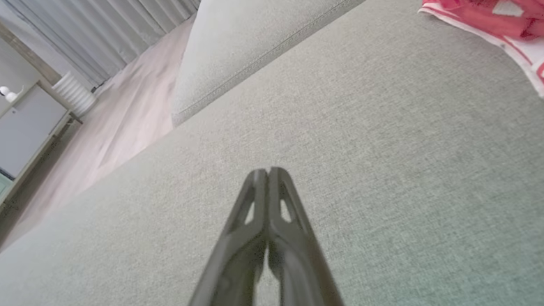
Compute the depth of the spot at column 125, row 219 in camera coordinates. Use m. -> 0.34m
What distance separates the spot at column 289, row 95 from the camera (m)? -> 0.32m
Roughly how far is the spot at column 66, row 293 from the spot at column 390, row 234 in the actual scene (m)? -> 0.30m
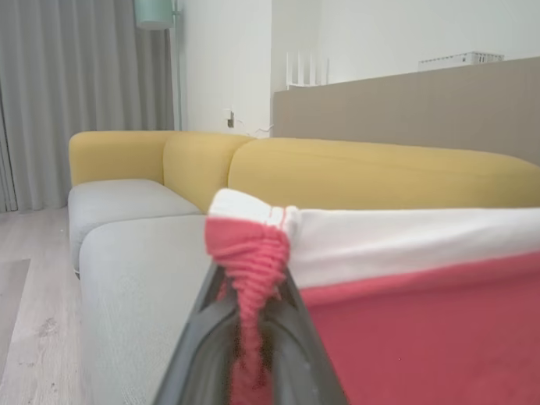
Compute the depth of the spot at column 108, row 40 in camera coordinates. Use m. -> 3.29m
What distance separates the spot at column 268, row 21 from the camera (m)? -> 1.89m
Roughly how far is the spot at column 46, row 91 from the spot at column 397, row 152 in the actual scene (m)? -> 3.19m
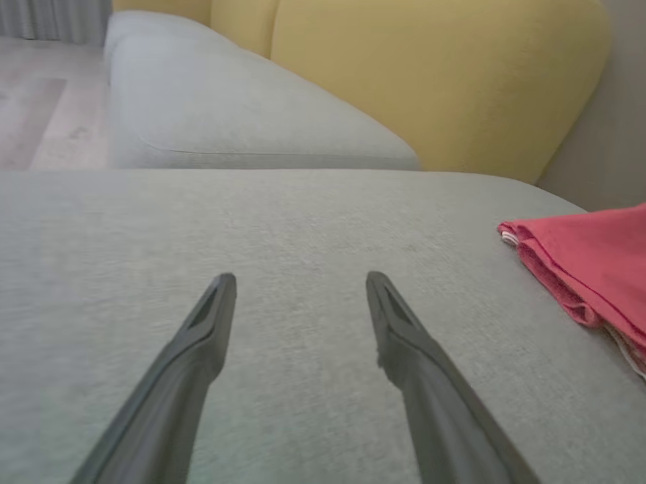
Compute the depth of the spot at column 129, row 92 in camera coordinates. Use m. -> 0.60m
What distance separates the spot at column 436, row 127 from the camera (m)? -> 0.72m
Roughly how far is the spot at column 414, row 299 from the spot at column 93, row 48 in the actual scene (m)? -> 3.39m
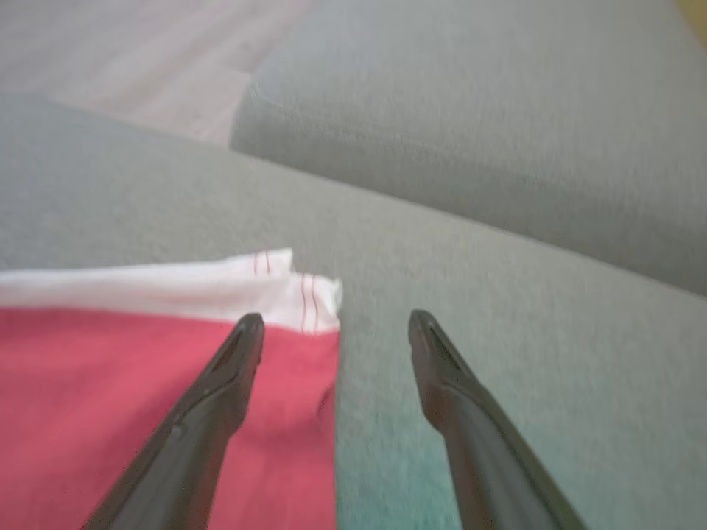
Compute the depth of the spot at column 655, row 375 in camera coordinates. Use m. -> 0.17m
What distance separates the spot at column 170, row 58 from the camera (m)? -> 1.06m
Roughly how far is the spot at column 565, row 130 from the spot at column 591, row 486 in the actual scene (m)? -> 0.30m
